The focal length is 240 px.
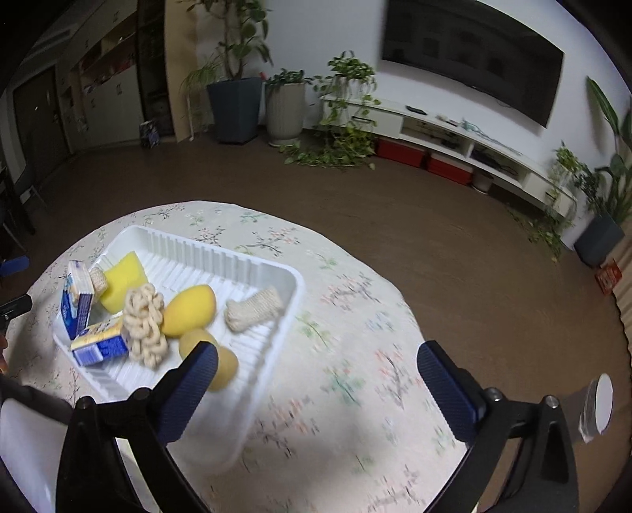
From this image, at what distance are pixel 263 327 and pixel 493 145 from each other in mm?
1727

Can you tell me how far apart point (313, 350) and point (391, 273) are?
2.462 ft

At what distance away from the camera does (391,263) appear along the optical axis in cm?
93.3

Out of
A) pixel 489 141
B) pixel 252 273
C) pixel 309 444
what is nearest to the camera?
pixel 309 444

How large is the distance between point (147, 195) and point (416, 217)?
1.60 metres

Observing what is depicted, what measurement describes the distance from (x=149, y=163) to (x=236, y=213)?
193.4 cm

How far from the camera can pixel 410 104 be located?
4.321 ft

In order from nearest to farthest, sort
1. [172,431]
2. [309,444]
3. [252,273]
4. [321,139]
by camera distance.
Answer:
1. [172,431]
2. [309,444]
3. [252,273]
4. [321,139]

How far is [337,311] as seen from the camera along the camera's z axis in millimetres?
239

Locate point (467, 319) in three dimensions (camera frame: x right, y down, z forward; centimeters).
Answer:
(57.2, 17.3, 77.8)

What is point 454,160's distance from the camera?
1.37 m

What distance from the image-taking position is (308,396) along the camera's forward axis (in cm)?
18.4

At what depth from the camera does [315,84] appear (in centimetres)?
129.7

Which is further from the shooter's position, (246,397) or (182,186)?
(182,186)

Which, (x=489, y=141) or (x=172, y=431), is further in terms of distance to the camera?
(x=489, y=141)

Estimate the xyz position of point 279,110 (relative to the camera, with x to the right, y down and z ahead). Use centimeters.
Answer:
(-25.0, -108.9, 132.9)

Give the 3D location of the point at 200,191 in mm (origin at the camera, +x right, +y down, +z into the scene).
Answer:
(-658, -466, 1206)

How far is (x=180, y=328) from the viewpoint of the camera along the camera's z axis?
183mm

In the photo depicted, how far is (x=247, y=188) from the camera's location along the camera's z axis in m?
1.23

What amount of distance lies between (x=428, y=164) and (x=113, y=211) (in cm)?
216.6

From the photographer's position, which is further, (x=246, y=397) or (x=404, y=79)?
(x=404, y=79)

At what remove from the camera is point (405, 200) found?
1.23 m

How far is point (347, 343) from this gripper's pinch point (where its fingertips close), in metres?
0.10

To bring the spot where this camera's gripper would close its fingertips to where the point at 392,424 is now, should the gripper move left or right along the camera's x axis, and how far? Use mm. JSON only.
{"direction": "right", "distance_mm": 63}

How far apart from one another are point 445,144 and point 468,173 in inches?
10.40

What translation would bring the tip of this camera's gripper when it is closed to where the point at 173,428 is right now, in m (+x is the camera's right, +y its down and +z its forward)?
(-0.051, 0.017, -0.069)

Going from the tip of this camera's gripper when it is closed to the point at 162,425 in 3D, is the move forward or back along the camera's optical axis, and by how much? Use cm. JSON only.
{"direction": "back", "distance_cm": 7.5}
